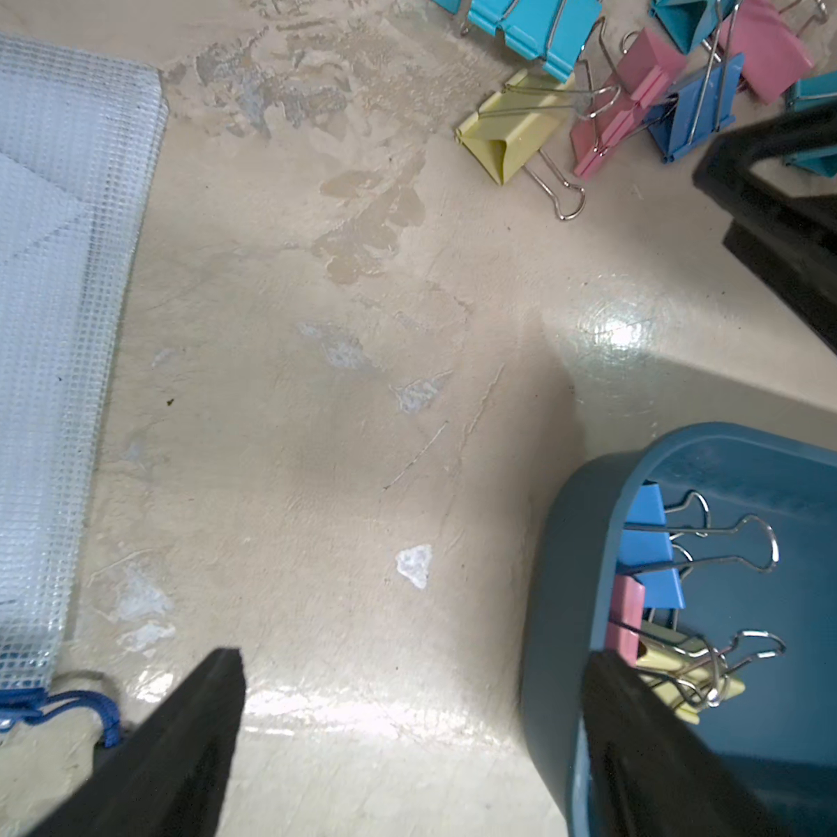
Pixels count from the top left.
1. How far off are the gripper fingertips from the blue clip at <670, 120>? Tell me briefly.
Something like 27.5 centimetres.
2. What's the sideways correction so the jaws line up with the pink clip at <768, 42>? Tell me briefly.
Close to 18.9 centimetres to the right.
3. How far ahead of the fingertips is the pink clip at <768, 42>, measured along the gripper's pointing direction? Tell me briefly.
About 24.6 centimetres along the axis.
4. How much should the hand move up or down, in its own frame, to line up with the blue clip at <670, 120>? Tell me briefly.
You'd move 10.2 centimetres up.
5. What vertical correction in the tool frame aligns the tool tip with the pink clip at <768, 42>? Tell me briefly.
About 13.8 centimetres up.
